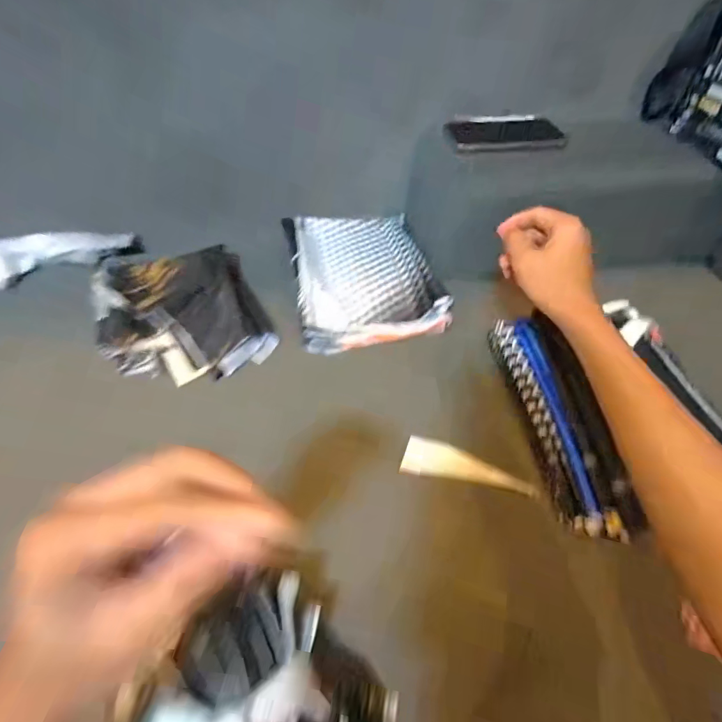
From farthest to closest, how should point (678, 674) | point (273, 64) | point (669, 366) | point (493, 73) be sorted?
point (493, 73) > point (273, 64) > point (669, 366) > point (678, 674)

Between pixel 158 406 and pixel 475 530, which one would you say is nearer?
pixel 475 530

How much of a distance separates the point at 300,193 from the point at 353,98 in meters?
0.170

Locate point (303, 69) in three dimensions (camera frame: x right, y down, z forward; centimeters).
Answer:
(-8.6, -43.5, 62.5)

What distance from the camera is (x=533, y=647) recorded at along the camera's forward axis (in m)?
0.375

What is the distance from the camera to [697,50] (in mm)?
605

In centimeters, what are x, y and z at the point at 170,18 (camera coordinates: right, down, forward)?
(-22.8, -41.0, 50.4)

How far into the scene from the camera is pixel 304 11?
584 millimetres

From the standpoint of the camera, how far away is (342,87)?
0.661 m

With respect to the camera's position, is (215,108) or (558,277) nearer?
(558,277)

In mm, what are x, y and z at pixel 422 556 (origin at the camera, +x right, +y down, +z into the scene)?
(62, 195, 423)

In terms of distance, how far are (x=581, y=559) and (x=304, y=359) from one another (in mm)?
481

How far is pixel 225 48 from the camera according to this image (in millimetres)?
556

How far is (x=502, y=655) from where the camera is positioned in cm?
37.7

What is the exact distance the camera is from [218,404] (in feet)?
2.116

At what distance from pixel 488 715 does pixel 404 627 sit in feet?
0.302

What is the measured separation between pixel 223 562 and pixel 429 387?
1.988 feet

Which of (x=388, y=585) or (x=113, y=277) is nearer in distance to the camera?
(x=388, y=585)

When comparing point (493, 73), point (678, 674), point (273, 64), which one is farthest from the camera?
point (493, 73)

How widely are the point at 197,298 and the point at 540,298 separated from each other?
1.510ft

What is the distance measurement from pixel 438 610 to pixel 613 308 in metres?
0.491

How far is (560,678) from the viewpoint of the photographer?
0.359 meters

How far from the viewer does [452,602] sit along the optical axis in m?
0.404
